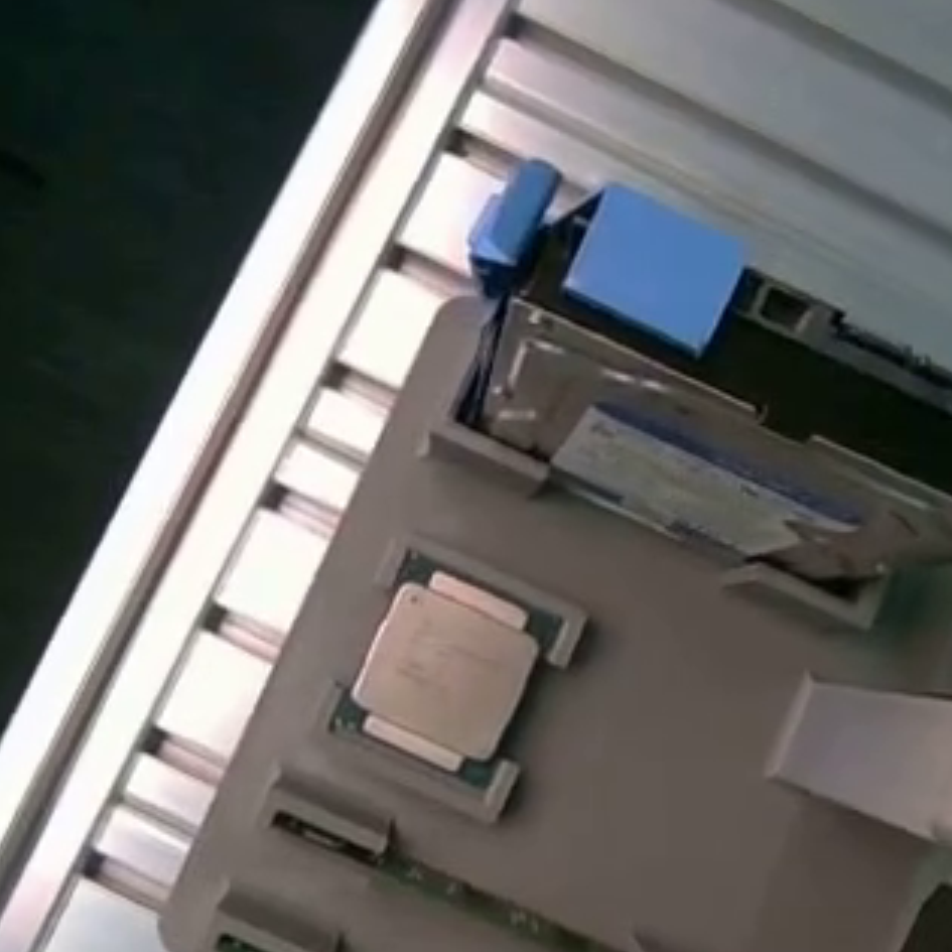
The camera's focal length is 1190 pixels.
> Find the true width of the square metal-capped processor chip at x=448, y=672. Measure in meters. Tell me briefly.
The physical width of the square metal-capped processor chip at x=448, y=672 comes out to 0.043 m.
